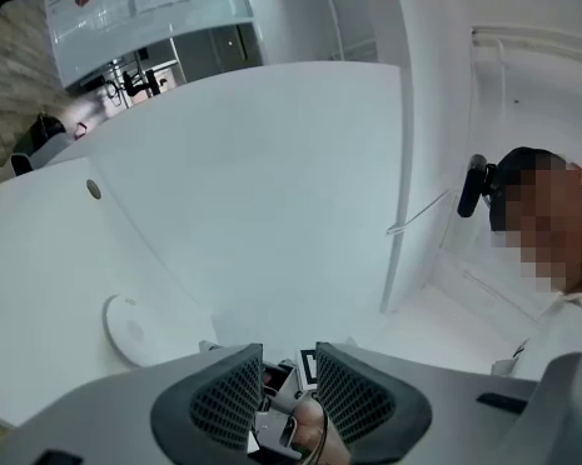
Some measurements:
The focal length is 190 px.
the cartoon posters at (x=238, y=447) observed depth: Not found
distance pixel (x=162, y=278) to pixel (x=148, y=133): 481 mm
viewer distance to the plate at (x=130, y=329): 292 mm
